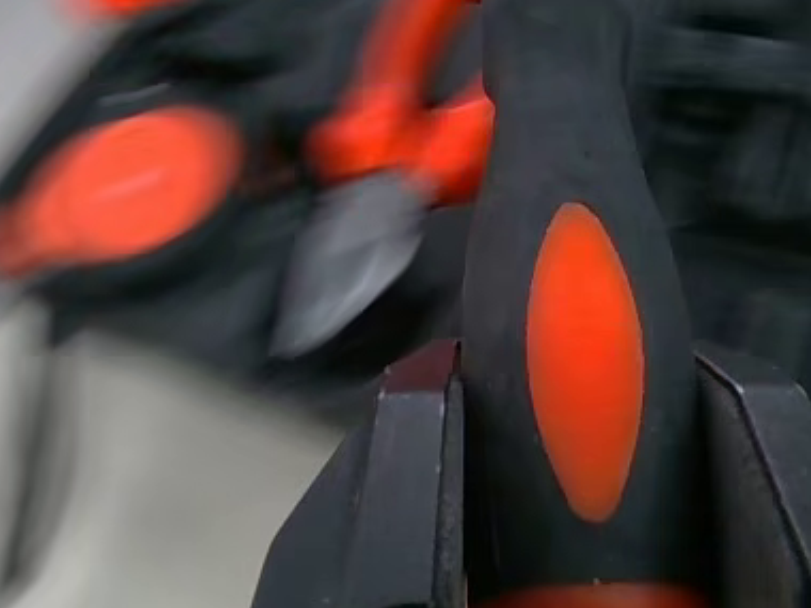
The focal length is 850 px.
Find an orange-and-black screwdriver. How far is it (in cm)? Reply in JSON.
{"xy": [577, 355], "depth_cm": 7.5}
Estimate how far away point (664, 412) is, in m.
0.076
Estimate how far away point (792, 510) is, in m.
0.062
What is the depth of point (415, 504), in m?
0.062
